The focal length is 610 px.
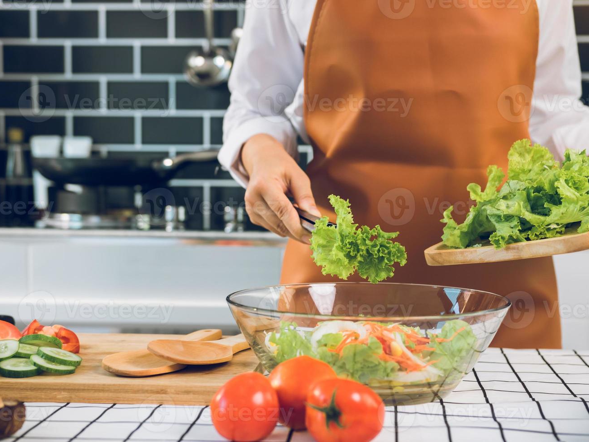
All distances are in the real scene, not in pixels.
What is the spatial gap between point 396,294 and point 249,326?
24 centimetres

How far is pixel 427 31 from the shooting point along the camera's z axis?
3.53 feet

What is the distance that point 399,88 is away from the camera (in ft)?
3.57

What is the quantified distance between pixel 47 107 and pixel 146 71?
1.34 ft

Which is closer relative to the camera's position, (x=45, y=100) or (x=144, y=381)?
(x=144, y=381)

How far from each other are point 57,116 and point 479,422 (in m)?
2.14

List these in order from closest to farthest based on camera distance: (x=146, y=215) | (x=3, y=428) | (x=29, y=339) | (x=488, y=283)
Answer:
(x=3, y=428), (x=29, y=339), (x=488, y=283), (x=146, y=215)

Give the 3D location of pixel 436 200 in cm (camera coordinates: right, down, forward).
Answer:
(26, -4, 111)

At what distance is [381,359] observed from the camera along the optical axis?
0.61 metres

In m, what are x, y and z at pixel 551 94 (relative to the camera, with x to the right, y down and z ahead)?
(0.52, -0.25, 1.21)

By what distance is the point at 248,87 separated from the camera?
4.09ft

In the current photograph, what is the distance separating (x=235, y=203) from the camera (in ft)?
7.60

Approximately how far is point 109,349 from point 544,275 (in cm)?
75

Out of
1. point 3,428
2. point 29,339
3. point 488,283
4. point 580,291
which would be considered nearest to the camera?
point 3,428

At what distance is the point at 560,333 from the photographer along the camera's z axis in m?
1.12

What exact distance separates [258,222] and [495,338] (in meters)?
0.48

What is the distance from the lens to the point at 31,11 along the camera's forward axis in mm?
2321

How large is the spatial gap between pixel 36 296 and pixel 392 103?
3.81 feet

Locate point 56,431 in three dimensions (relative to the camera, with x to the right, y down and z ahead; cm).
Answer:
(-23, 20, 59)

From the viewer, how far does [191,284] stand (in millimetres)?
1678

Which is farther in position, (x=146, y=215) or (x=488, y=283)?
(x=146, y=215)

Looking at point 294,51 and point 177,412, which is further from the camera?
point 294,51

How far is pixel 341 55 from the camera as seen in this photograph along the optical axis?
1096 mm
